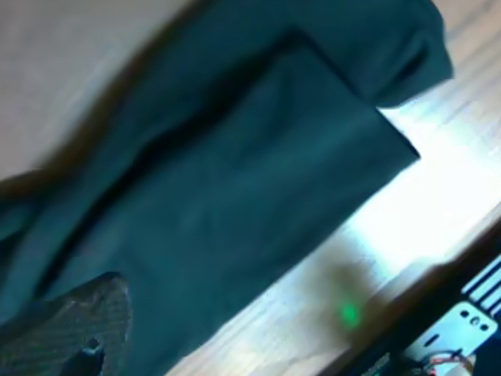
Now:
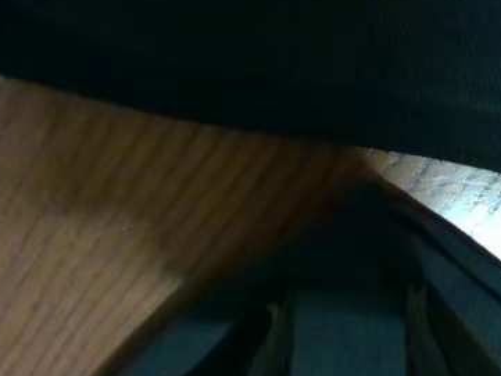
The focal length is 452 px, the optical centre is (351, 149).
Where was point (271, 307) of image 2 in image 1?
on the gripper
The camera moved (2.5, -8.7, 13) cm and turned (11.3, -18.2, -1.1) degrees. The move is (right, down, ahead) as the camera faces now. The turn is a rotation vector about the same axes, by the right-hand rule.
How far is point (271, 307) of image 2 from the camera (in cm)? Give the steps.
Same point in image 1: it moves with the camera, so can't triangulate
Depth: about 7.7 cm
